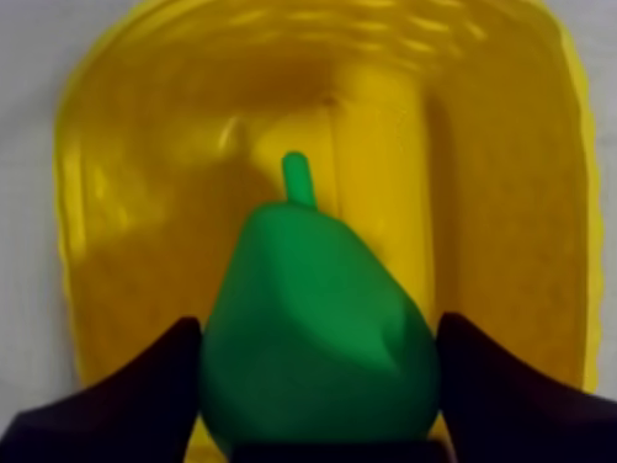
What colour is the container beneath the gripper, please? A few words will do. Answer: Bright yellow
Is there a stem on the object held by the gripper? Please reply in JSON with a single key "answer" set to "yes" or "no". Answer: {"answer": "yes"}
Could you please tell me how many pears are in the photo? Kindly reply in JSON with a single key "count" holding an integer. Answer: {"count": 1}
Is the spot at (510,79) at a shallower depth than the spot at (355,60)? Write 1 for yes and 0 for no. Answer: 1
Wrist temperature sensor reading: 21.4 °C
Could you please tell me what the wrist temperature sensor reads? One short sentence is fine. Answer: The wrist temperature sensor reads 21.4 °C.
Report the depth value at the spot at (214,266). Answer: approximately 0.260 m
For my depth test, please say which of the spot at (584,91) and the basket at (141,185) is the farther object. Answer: the basket at (141,185)
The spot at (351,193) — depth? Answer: approximately 0.257 m
